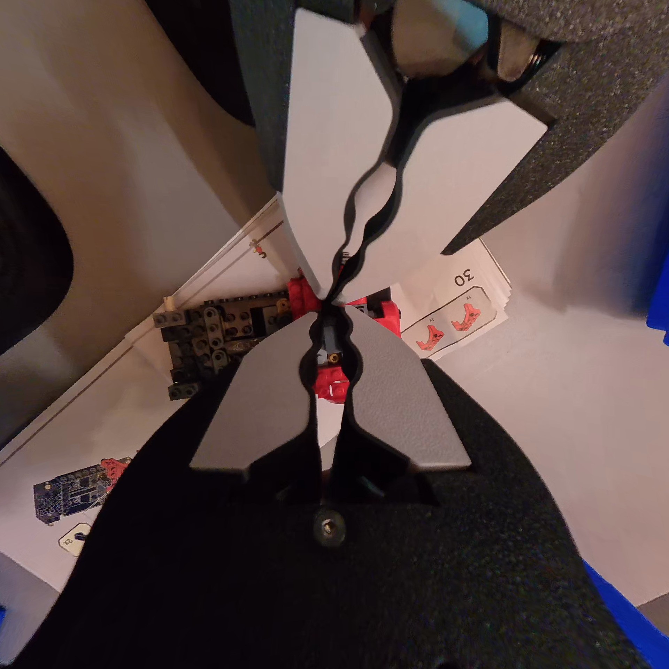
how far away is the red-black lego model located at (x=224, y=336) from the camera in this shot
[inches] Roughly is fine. About 6 in from the camera.
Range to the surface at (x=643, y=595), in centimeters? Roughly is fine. Depth: 23 cm.
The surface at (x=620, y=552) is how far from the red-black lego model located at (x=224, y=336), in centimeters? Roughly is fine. That's roughly 34 cm.
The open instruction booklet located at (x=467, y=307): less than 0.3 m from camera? yes
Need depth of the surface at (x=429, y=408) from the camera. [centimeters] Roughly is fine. Around 8 cm.
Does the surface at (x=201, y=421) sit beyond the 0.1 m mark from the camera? no
